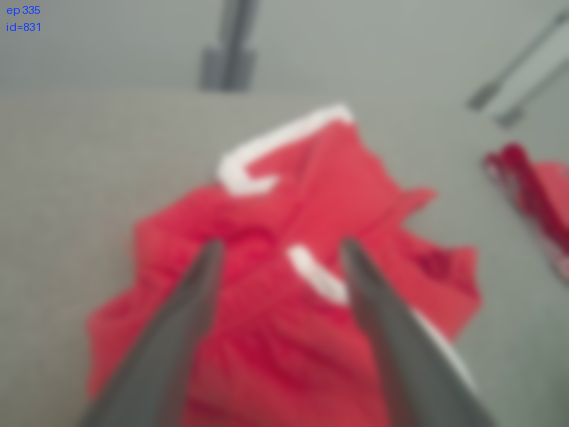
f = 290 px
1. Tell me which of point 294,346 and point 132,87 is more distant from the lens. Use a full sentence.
For point 294,346 versus point 132,87, the deeper object is point 132,87.
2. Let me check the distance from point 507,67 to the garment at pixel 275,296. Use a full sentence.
Measured point to point, point 507,67 and the garment at pixel 275,296 are 49.9 inches apart.
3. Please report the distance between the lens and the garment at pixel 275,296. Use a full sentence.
The z-distance from the camera to the garment at pixel 275,296 is 6.4 inches.
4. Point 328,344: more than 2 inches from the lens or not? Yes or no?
Yes
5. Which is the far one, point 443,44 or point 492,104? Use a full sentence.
When point 443,44 and point 492,104 are compared by camera distance, the farther is point 492,104.
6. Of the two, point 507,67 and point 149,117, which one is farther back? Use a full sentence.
Between point 507,67 and point 149,117, the more distant from the lens is point 507,67.
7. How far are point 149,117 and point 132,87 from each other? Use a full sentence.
A straight line from point 149,117 to point 132,87 would be 15.8 inches long.
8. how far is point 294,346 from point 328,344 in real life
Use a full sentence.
A string stretched from point 328,344 to point 294,346 would measure 0.7 inches.
